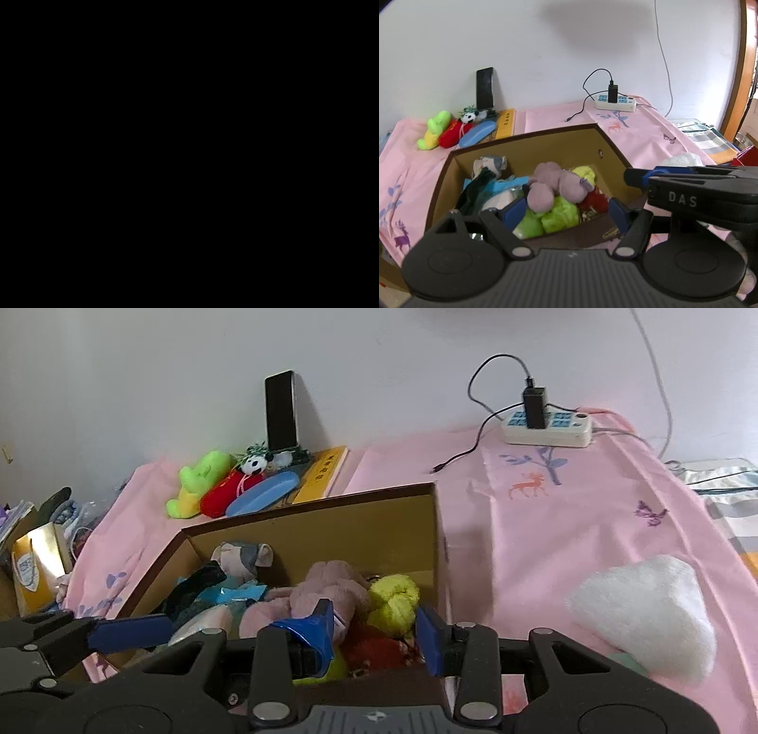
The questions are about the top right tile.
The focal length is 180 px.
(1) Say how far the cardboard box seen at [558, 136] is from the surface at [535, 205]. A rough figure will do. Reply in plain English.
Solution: Measured point to point, the cardboard box seen at [558, 136] and the surface at [535, 205] are 17 cm apart.
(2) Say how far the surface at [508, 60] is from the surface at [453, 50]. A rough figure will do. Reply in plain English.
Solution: Measured point to point, the surface at [508, 60] and the surface at [453, 50] are 23 cm apart.
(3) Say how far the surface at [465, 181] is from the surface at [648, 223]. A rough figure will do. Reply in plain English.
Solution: Measured point to point, the surface at [465, 181] and the surface at [648, 223] are 26 cm apart.
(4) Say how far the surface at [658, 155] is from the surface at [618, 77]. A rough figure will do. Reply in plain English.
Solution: Measured point to point, the surface at [658, 155] and the surface at [618, 77] are 44 cm apart.
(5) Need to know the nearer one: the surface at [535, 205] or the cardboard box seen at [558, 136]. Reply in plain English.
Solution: Between the surface at [535, 205] and the cardboard box seen at [558, 136], the one that comes first in depth is the surface at [535, 205].
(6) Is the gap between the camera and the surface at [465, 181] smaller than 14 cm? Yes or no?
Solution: No
